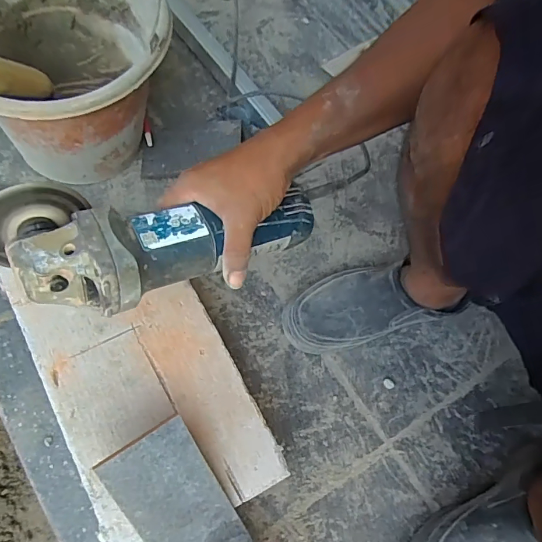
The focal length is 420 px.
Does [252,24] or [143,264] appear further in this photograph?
[252,24]

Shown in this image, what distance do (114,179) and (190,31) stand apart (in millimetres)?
306

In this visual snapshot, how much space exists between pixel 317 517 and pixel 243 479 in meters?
0.14

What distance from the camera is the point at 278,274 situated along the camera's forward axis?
63.2 cm

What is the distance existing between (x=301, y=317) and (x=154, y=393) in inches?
8.38

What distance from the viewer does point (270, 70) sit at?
2.679ft

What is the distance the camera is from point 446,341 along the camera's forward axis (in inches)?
25.32

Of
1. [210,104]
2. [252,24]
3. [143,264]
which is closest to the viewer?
[143,264]

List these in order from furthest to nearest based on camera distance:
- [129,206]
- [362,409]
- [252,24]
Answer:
[252,24]
[129,206]
[362,409]

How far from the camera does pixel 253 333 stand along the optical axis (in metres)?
0.58

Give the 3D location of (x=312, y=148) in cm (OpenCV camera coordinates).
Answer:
(3.0, -9.6, 36.3)

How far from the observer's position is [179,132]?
688 mm

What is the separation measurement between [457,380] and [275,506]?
1.022ft

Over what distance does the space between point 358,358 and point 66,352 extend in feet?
1.26

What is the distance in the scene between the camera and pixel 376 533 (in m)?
0.51

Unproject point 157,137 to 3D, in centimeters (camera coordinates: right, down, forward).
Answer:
(-18.3, -21.0, 68.4)

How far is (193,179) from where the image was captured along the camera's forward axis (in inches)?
14.07

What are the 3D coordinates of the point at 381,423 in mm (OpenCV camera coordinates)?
(144, 204, 569)

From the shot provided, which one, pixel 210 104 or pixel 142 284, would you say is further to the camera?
pixel 210 104

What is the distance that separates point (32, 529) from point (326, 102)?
61.8 centimetres

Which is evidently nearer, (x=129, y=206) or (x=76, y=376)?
(x=76, y=376)

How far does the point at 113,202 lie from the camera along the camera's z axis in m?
0.65

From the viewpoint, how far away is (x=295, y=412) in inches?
21.56
